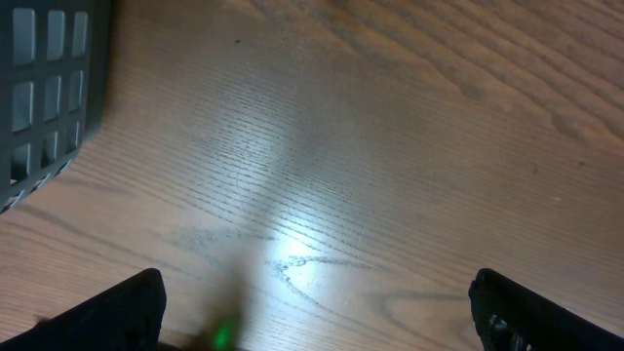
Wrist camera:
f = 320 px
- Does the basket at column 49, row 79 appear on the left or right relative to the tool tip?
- The basket at column 49, row 79 is positioned to the gripper's left.
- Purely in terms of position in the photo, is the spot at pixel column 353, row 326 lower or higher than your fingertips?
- In the photo, the spot at pixel column 353, row 326 appears lower than the fingertips.
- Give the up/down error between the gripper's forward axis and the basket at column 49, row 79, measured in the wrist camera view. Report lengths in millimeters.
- Seen from the wrist camera, the basket at column 49, row 79 sits off the gripper axis vertically, at 43mm up.
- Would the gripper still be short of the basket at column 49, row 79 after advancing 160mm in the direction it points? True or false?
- false
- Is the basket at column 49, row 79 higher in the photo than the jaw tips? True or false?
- True.
